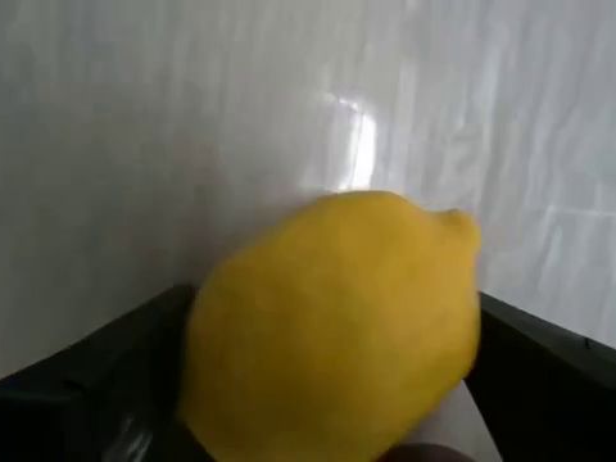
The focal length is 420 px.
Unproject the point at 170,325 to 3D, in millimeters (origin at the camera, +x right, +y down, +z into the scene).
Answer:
(-29, 20, 84)

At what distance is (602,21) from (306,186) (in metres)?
0.103

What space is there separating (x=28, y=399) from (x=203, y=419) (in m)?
0.037

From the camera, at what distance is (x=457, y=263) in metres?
0.081

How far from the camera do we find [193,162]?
4.40 inches

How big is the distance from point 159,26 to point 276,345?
0.293ft

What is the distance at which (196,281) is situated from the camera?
0.375 feet

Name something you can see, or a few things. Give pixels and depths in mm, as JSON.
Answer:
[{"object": "lemon", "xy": [334, 326], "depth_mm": 70}]

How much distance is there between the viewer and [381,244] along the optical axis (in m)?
0.075

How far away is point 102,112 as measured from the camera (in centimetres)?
10.6

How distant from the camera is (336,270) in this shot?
7.2 centimetres

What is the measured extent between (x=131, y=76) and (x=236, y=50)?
2.9 centimetres

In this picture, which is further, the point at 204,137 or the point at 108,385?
the point at 204,137

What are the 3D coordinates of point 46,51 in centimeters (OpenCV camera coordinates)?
(-6.8, -4.7, 10.3)

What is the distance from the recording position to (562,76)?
0.427 feet

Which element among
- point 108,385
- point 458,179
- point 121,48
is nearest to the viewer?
point 108,385

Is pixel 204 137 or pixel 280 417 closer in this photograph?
pixel 280 417

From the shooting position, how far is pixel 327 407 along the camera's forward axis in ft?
0.229
